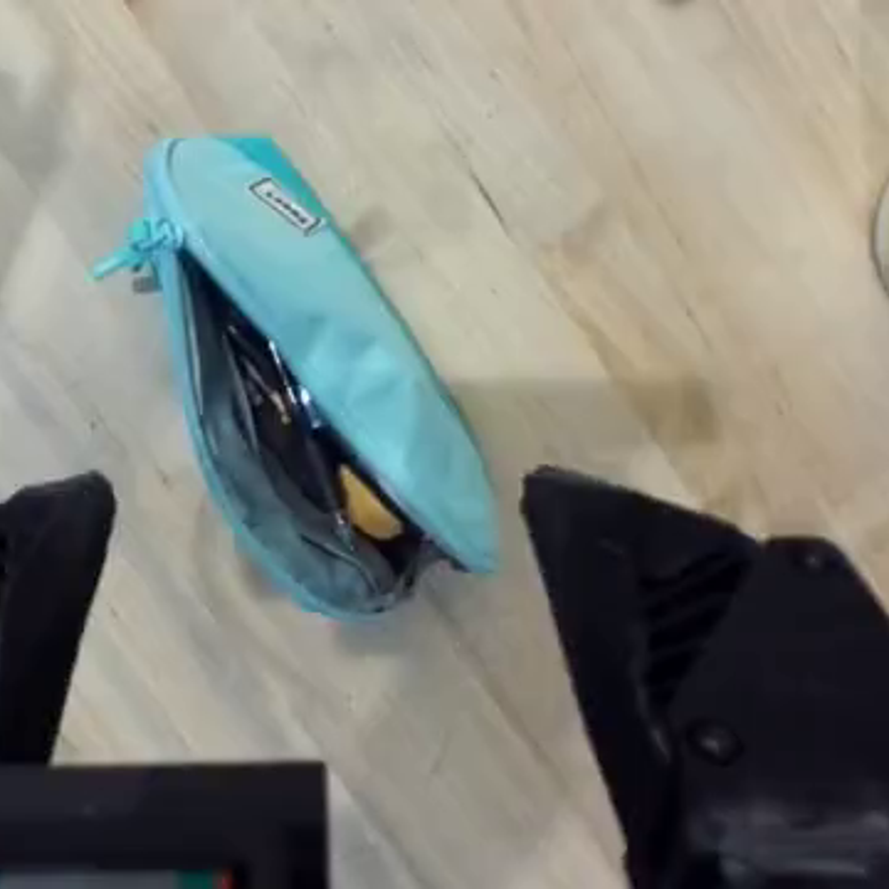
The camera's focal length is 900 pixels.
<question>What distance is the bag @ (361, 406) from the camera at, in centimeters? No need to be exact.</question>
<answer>around 37 cm</answer>
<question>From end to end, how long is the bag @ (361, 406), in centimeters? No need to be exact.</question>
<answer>around 23 cm</answer>
